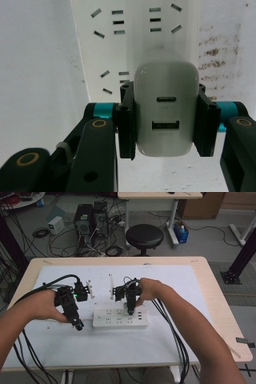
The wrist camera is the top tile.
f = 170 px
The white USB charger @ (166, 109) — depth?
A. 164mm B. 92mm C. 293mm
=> B
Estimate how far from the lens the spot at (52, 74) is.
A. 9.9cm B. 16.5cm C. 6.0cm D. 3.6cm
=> B
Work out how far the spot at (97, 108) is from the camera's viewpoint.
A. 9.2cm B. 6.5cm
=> A
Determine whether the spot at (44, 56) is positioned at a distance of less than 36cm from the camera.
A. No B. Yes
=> B
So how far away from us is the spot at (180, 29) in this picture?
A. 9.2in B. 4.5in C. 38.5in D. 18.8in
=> B
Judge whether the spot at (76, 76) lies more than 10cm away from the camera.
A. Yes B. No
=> A
